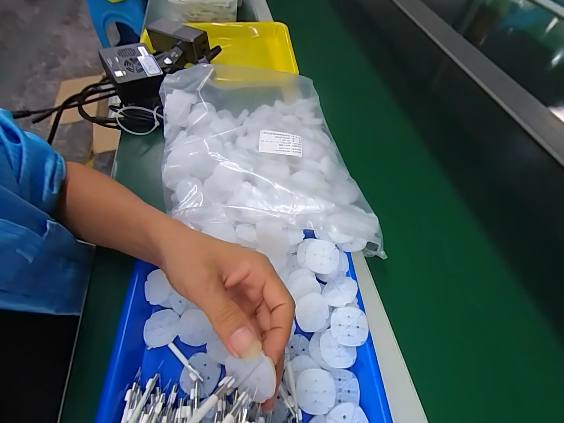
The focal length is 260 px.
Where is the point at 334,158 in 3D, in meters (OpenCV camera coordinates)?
(0.080, -0.081, 0.404)

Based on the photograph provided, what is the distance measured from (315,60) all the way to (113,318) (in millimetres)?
1356

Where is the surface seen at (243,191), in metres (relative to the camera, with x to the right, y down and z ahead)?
(-0.044, -0.023, 0.308)

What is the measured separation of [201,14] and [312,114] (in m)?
0.451

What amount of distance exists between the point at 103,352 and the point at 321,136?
1.346 feet

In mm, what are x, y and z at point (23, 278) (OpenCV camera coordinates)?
(-207, 54, 212)

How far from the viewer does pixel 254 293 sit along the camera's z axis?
0.209 meters

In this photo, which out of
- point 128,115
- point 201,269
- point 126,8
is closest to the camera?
point 201,269

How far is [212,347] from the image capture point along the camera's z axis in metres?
0.269

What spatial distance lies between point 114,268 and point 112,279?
0.54 inches

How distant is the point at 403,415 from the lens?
0.256 metres

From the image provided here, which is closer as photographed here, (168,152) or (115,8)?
(168,152)

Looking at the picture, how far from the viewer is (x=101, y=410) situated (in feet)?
0.766

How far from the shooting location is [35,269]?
22.4 cm

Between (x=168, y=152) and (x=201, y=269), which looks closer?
(x=201, y=269)

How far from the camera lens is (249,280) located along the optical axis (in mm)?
206

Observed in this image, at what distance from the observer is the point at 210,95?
1.417 feet

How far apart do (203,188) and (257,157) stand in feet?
0.262

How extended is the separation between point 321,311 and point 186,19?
78.7 cm

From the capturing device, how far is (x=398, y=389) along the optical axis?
0.265 metres

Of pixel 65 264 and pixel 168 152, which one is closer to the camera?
pixel 65 264

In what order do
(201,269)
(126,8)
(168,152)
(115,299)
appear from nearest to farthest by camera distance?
(201,269), (115,299), (168,152), (126,8)

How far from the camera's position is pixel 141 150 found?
0.462 m
